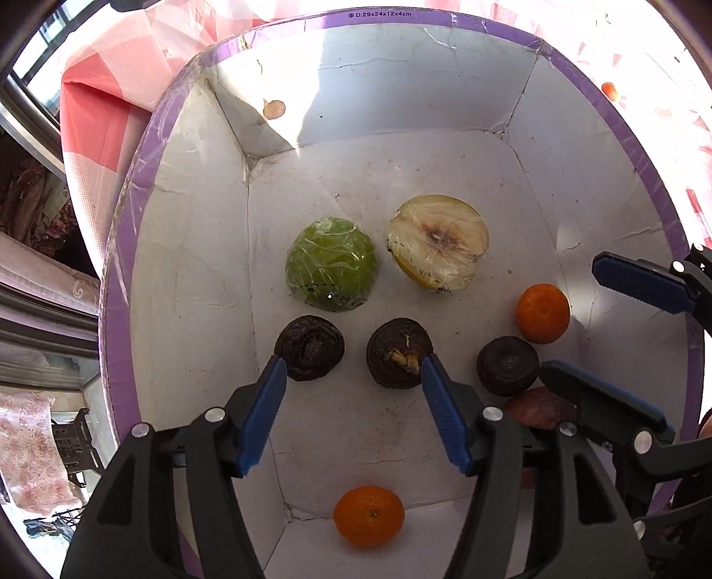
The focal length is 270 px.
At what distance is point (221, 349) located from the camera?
13.7 centimetres

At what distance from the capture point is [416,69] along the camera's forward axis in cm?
14.8

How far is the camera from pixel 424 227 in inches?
6.16

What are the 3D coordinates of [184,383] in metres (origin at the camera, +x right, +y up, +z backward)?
(-0.075, -0.040, -0.099)

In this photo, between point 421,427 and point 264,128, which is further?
point 264,128

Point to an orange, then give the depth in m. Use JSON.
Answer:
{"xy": [368, 515], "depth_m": 0.118}

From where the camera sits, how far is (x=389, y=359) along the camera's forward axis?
0.146m

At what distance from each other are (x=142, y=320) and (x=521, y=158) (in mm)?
289

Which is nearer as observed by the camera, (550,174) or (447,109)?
(550,174)

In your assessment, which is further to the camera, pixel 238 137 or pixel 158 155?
pixel 238 137

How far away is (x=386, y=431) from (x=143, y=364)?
0.142 metres

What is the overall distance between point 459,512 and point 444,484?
0.031 metres

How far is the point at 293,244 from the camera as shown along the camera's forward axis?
0.539ft

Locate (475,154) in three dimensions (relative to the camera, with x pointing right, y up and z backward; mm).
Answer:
(105, 121, -201)

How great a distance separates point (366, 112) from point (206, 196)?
139 millimetres

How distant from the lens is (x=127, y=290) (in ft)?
0.248

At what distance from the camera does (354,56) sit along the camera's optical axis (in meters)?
0.136

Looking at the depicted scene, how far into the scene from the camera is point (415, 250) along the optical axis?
15.2 centimetres
